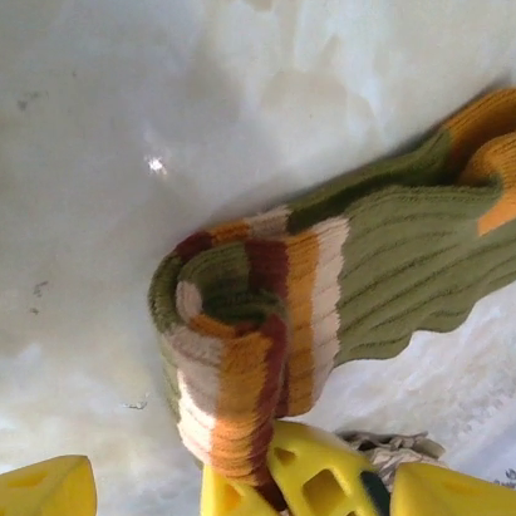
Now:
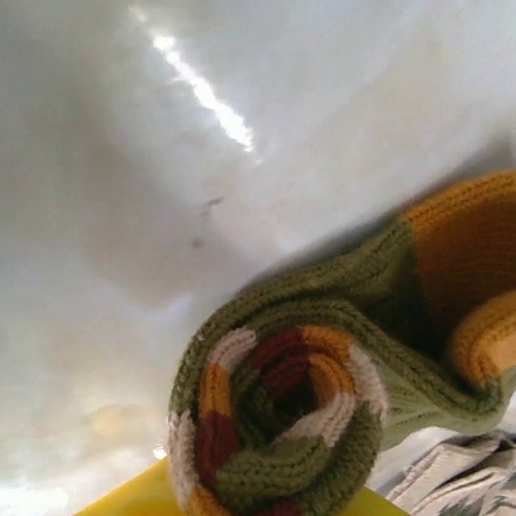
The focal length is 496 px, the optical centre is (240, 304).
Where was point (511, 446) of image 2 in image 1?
[376, 445]
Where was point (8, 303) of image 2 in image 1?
out of view
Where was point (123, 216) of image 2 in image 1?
out of view
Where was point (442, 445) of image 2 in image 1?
hidden
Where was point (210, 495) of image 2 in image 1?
on the gripper
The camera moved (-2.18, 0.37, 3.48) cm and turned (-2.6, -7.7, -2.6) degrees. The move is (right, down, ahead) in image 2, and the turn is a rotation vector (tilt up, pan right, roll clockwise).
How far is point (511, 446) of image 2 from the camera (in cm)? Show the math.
In image 1: (376, 445)
Lens distortion: small
With the camera's turn undone = (376, 445) rotated by (2.6, 7.7, 2.6) degrees = (442, 435)
Parallax in x = 442 - 511 = -69 px
Pixels from centre = 442 - 240 = 202 px
Depth = (focal length × move right - pixels from centre × move ahead) / parallax = (496 × (-2.18) - 202 × 3.48) / (-69) = (-1081.28 - 702.96) / (-69) = -1784.24 / (-69) = 25.9 cm
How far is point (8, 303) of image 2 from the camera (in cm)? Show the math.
In image 1: out of view, so can't triangulate
Depth by eye ≈ 6.3 cm
